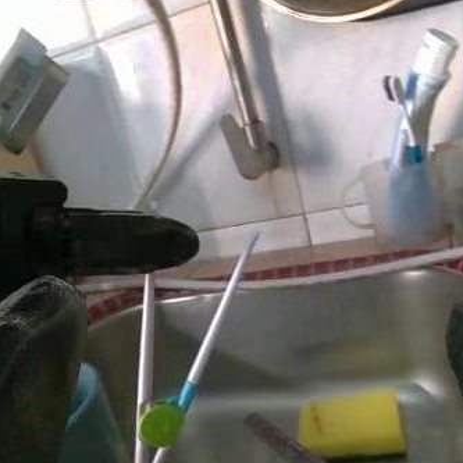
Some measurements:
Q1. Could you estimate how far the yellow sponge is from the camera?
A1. 0.525 meters from the camera.

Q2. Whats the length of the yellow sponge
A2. Maybe 0.094 meters.

